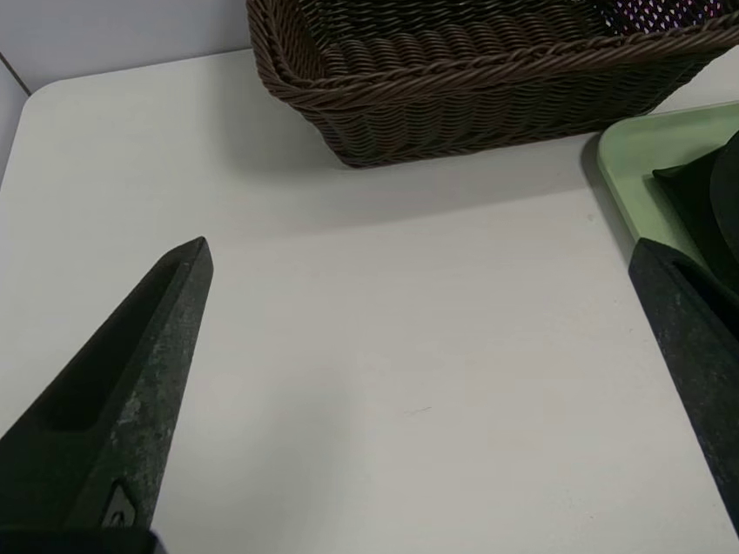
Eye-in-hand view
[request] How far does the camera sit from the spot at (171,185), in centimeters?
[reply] Roughly 40.6 centimeters from the viewpoint.
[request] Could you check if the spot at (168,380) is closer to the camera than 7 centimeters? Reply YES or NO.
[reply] NO.
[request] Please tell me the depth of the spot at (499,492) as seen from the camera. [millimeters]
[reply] The spot at (499,492) sits about 279 millimeters away.
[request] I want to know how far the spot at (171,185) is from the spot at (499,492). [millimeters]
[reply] About 299 millimeters, straight-line.
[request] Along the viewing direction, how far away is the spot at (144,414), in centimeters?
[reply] The camera is 8.3 centimeters from the spot at (144,414).
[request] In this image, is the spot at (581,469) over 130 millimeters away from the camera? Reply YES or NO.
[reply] YES.
